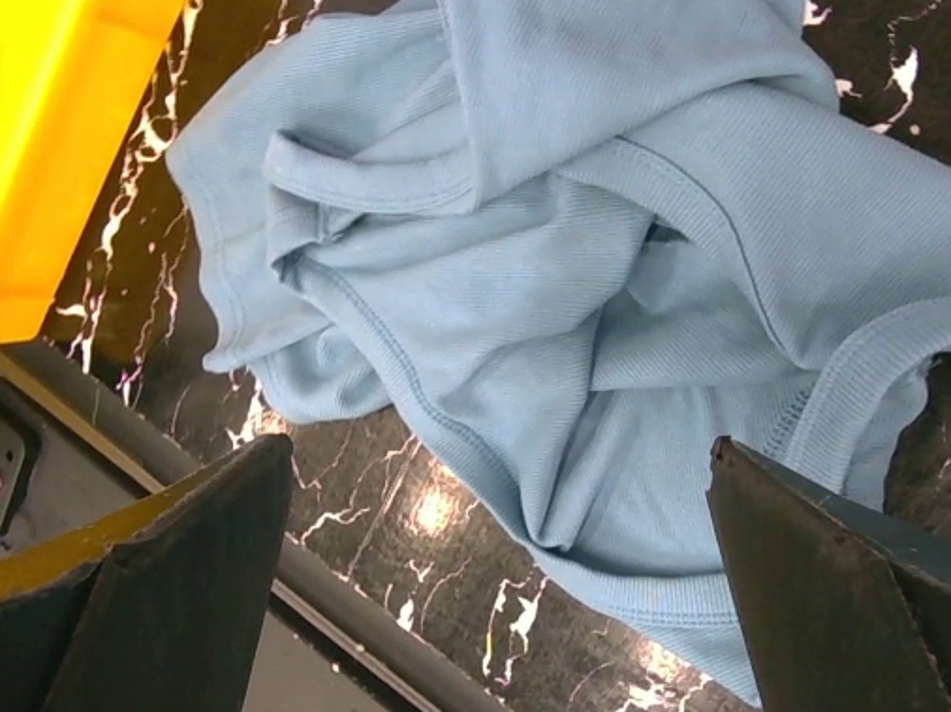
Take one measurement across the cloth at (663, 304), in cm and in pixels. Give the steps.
Physical span ≈ 26.6 cm
Opposite edges: (340, 15), (882, 500)
Apparent span = √((882 − 340)² + (500 − 15)²) = 727 px
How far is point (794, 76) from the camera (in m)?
0.211
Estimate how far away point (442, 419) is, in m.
0.284
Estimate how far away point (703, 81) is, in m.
0.204
